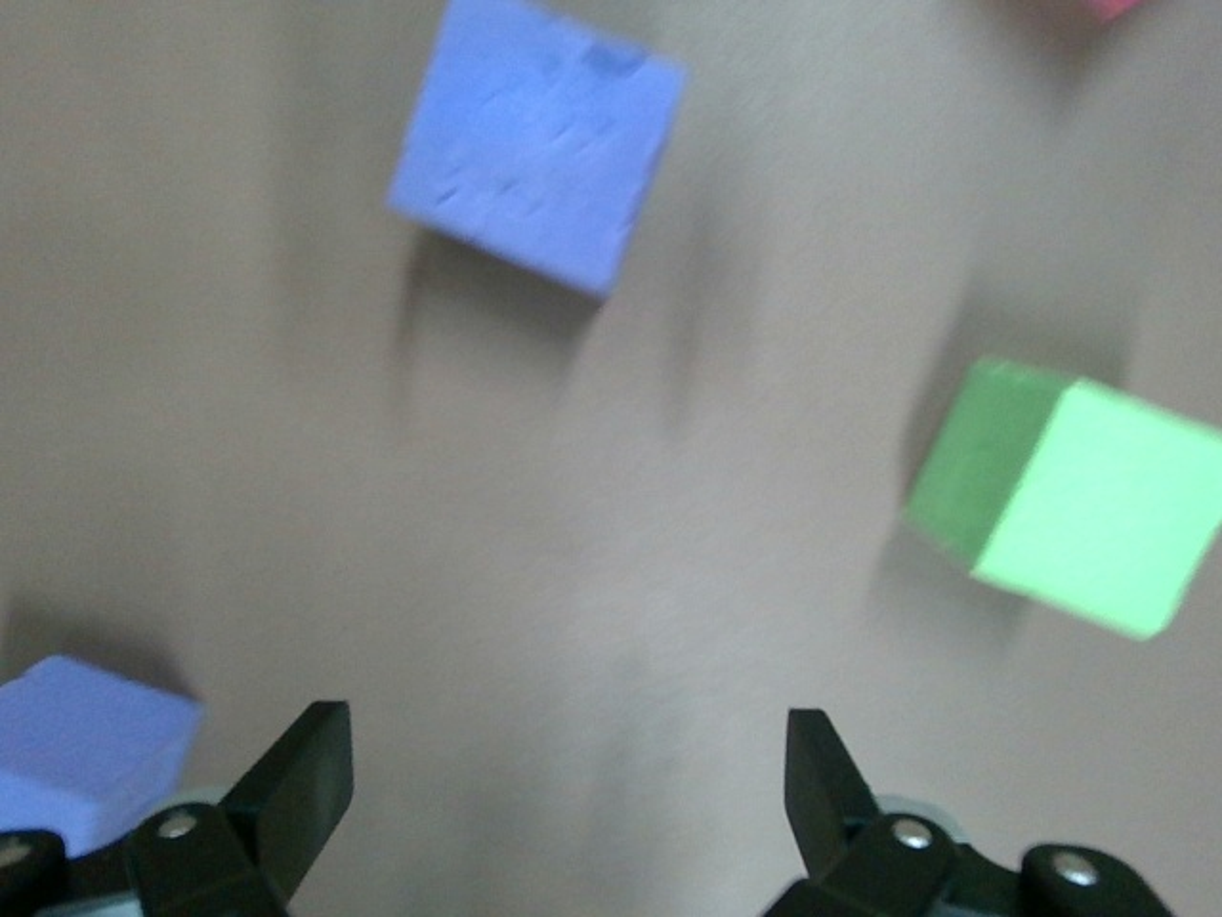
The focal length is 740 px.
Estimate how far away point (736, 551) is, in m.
0.274
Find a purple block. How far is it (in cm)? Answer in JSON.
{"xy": [86, 746], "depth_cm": 25.5}
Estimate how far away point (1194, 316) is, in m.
0.257
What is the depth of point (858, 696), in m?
0.286
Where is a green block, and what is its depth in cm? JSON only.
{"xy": [1070, 495], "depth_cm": 20.8}
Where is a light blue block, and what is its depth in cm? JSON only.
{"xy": [537, 144], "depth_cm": 18.9}
